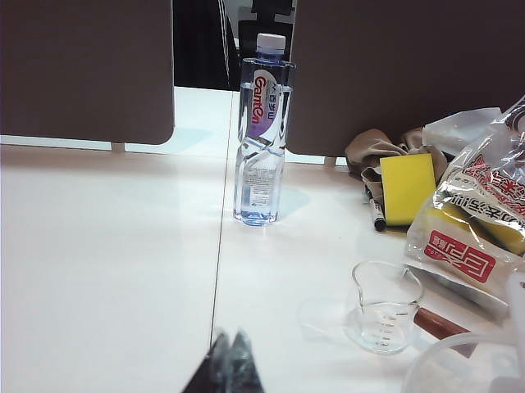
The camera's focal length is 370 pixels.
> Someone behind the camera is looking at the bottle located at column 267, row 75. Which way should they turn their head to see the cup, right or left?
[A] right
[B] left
[A]
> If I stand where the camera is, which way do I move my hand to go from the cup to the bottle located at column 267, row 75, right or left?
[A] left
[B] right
[A]
